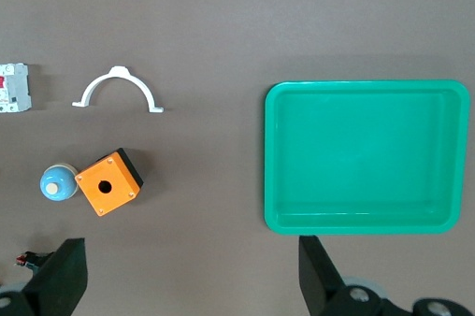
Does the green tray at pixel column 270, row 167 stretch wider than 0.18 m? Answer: yes
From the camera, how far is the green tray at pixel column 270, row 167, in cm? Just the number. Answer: 60.7
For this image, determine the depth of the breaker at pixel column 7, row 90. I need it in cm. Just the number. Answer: 55.8
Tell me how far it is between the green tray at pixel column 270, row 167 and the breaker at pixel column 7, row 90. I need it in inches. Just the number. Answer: 17.2
